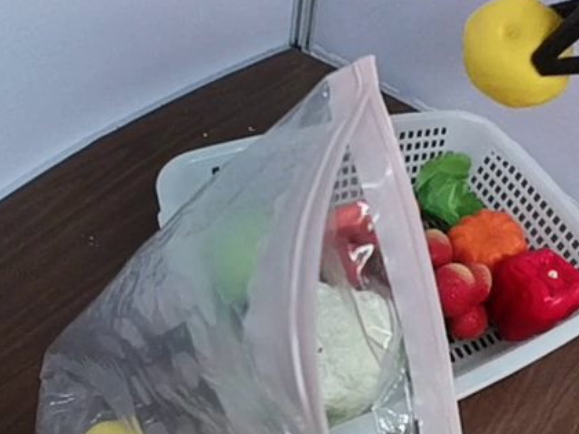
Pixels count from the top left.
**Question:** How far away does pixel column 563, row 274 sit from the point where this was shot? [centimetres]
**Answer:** 33.6 cm

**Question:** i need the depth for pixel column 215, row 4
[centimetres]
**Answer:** 62.6 cm

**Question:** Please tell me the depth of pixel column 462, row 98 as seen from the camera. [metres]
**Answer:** 0.654 m

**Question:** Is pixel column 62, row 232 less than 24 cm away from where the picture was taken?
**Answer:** no

